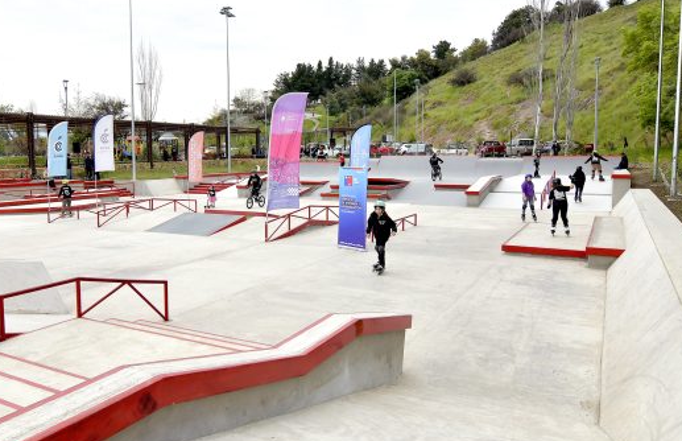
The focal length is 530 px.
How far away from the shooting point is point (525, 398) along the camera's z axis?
21.2 ft

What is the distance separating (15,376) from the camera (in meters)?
4.01

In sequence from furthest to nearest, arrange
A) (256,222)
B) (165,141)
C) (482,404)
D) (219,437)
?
(165,141)
(256,222)
(482,404)
(219,437)

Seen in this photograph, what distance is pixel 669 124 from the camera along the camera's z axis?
40240 millimetres

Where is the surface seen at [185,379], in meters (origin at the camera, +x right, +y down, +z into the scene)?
(-1.06, 1.07, 3.52)

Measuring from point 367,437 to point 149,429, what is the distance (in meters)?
1.81

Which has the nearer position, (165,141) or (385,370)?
(385,370)

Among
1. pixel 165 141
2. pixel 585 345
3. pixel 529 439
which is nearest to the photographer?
pixel 529 439

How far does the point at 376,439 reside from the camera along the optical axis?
4375mm

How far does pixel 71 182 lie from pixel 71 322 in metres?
27.9

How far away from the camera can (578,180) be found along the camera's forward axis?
22.6 meters

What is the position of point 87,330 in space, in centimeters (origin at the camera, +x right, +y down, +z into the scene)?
(-303, 132, 609)

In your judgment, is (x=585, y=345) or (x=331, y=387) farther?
(x=585, y=345)

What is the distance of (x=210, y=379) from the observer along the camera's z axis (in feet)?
12.4

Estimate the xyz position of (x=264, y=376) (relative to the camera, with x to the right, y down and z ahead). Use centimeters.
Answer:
(-65, 129, 440)

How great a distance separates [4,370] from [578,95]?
72.1 meters

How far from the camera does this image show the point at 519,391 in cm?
665

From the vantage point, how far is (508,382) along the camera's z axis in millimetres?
6926

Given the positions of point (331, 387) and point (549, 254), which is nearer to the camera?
point (331, 387)

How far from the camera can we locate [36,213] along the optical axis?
68.3 ft

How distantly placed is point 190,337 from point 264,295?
3839 millimetres

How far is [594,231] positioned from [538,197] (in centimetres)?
1145

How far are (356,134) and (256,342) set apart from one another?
8.22 metres
